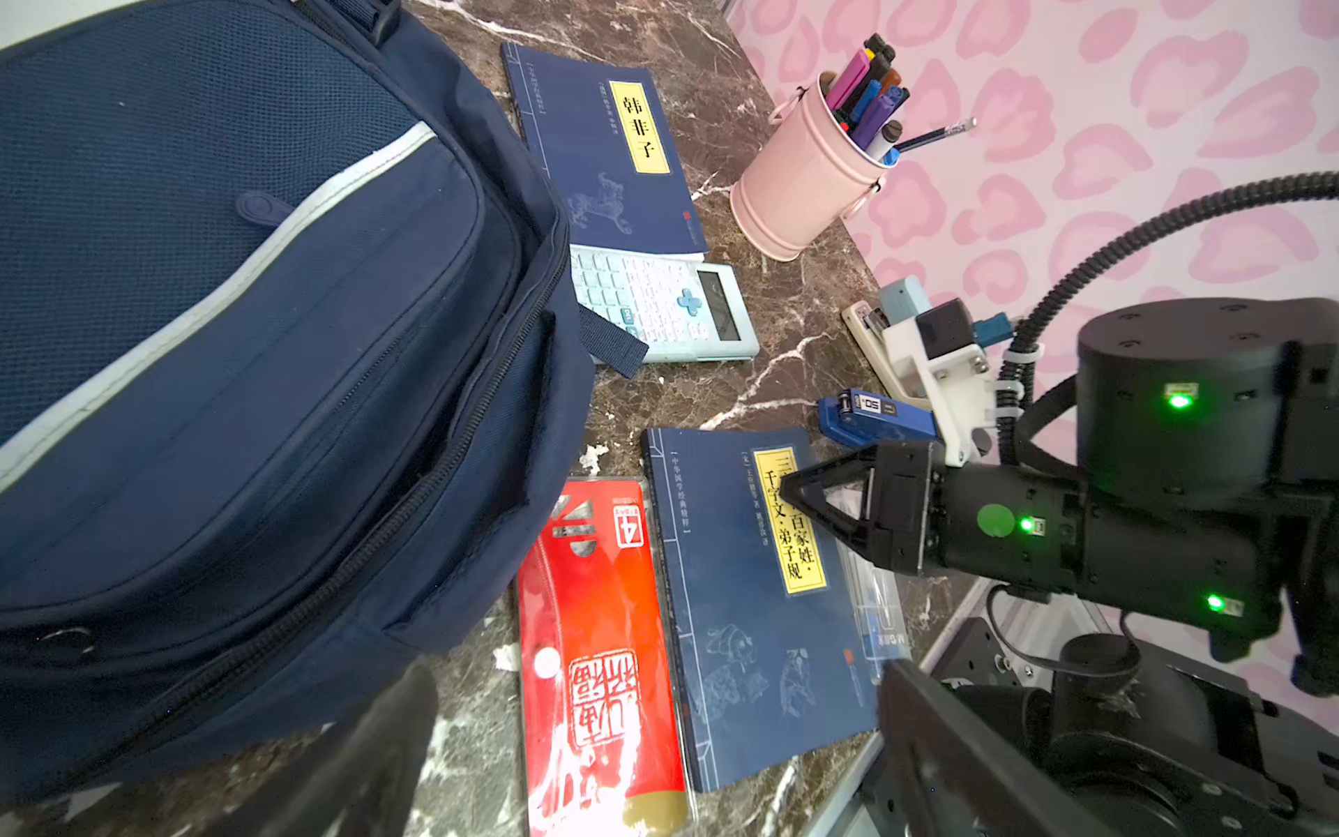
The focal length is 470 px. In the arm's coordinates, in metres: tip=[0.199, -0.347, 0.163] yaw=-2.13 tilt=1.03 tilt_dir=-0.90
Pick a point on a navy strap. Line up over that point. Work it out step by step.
Navy strap: pixel (607, 341)
Going straight down, the gripper lands at: (479, 684)
Gap right in the picture ≈ 0.043 m
Gap up in the picture ≈ 0.175 m
Picture right, in the arm's axes = (cos(yaw), sin(yaw)) = (cos(-2.13), sin(-2.13)) = (-0.531, -0.848)
Picture up, in the arm's axes = (-sin(yaw), cos(yaw)) = (0.848, -0.531)
Move = gap right * picture right + gap up * picture up = 0.043 * (-0.531, -0.848) + 0.175 * (0.848, -0.531) = (0.126, -0.129) m
New position = tip + move = (0.199, -0.347) + (0.126, -0.129) = (0.325, -0.476) m
Length of the move = sqrt(0.126^2 + (-0.129)^2) = 0.180 m
Lined up before moving (within 0.02 m)? 0.180 >= 0.02, so no
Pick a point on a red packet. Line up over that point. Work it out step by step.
Red packet: pixel (602, 730)
Going straight down, the gripper lands at: (479, 684)
Gap right in the picture ≈ 0.060 m
Gap up in the picture ≈ -0.018 m
Picture right, in the arm's axes = (cos(yaw), sin(yaw)) = (cos(-2.13), sin(-2.13)) = (-0.531, -0.848)
Picture up, in the arm's axes = (-sin(yaw), cos(yaw)) = (0.848, -0.531)
Move = gap right * picture right + gap up * picture up = 0.060 * (-0.531, -0.848) + (-0.018) * (0.848, -0.531) = (-0.047, -0.041) m
New position = tip + move = (0.199, -0.347) + (-0.047, -0.041) = (0.152, -0.388) m
Length of the move = sqrt((-0.047)^2 + (-0.041)^2) = 0.062 m
Lined up before moving (within 0.02 m)? 0.062 >= 0.02, so no
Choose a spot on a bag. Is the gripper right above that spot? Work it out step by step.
Bag: pixel (300, 379)
Going straight down, the gripper lands at: (479, 684)
Gap right in the picture ≈ -0.089 m
Gap up in the picture ≈ 0.089 m
Picture right, in the arm's axes = (cos(yaw), sin(yaw)) = (cos(-2.13), sin(-2.13)) = (-0.531, -0.848)
Picture up, in the arm's axes = (-sin(yaw), cos(yaw)) = (0.848, -0.531)
Move = gap right * picture right + gap up * picture up = -0.089 * (-0.531, -0.848) + 0.089 * (0.848, -0.531) = (0.123, 0.028) m
New position = tip + move = (0.199, -0.347) + (0.123, 0.028) = (0.322, -0.319) m
Length of the move = sqrt(0.123^2 + 0.028^2) = 0.126 m
Lined up (within 0.02 m)? 0.126 >= 0.02, so no
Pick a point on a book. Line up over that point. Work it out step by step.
Book: pixel (769, 660)
Going straight down, the gripper lands at: (479, 684)
Gap right in the picture ≈ 0.163 m
Gap up in the picture ≈ 0.010 m
Picture right, in the arm's axes = (cos(yaw), sin(yaw)) = (cos(-2.13), sin(-2.13)) = (-0.531, -0.848)
Picture up, in the arm's axes = (-sin(yaw), cos(yaw)) = (0.848, -0.531)
Move = gap right * picture right + gap up * picture up = 0.163 * (-0.531, -0.848) + 0.010 * (0.848, -0.531) = (-0.078, -0.144) m
New position = tip + move = (0.199, -0.347) + (-0.078, -0.144) = (0.121, -0.491) m
Length of the move = sqrt((-0.078)^2 + (-0.144)^2) = 0.164 m
Lined up before moving (within 0.02 m)? 0.164 >= 0.02, so no
